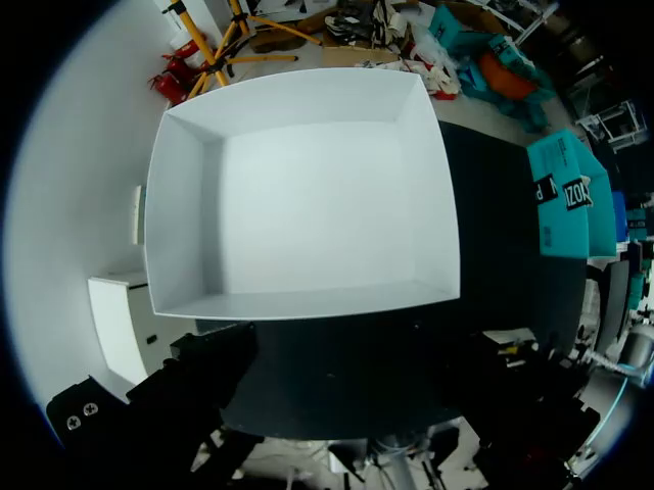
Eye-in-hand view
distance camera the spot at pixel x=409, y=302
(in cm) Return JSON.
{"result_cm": 21.9}
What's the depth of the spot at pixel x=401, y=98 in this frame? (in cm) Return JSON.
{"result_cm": 26.2}
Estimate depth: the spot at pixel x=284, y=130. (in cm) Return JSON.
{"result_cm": 33.9}
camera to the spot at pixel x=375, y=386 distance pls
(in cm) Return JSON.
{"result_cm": 34.8}
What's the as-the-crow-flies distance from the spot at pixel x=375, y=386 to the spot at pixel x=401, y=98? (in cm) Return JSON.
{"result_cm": 50.3}
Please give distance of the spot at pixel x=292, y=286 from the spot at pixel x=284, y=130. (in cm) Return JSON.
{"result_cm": 27.6}
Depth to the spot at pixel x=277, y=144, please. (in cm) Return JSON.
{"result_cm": 33.9}
